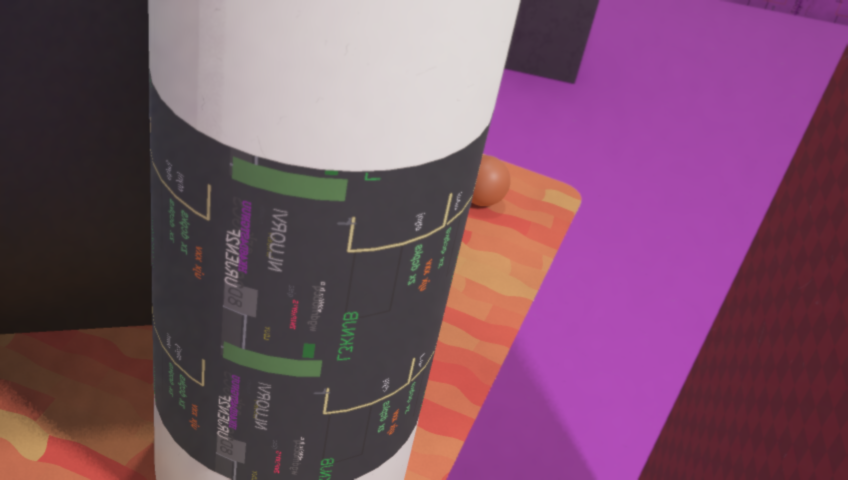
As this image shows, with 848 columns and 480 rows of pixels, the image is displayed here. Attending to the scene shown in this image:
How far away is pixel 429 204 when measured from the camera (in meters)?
0.228

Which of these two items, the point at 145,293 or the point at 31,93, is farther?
the point at 145,293

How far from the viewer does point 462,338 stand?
0.401 m

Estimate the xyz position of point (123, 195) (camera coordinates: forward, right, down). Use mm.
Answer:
(336, -107, -16)

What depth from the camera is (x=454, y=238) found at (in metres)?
0.250

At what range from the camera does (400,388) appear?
27.2 centimetres

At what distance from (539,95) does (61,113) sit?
1977mm

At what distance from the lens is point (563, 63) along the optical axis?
2267 mm

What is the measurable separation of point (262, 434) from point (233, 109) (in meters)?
0.102

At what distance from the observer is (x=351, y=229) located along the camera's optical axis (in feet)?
0.724

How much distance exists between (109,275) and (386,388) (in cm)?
14.4

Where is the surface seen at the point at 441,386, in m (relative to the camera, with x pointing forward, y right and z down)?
(0.377, 0.007, 0.059)

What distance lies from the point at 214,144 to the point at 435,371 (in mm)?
194

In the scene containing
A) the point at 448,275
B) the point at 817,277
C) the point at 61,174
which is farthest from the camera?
the point at 817,277

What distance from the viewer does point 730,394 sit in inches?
36.76

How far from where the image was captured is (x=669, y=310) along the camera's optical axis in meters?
1.668

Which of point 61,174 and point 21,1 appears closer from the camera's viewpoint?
point 21,1
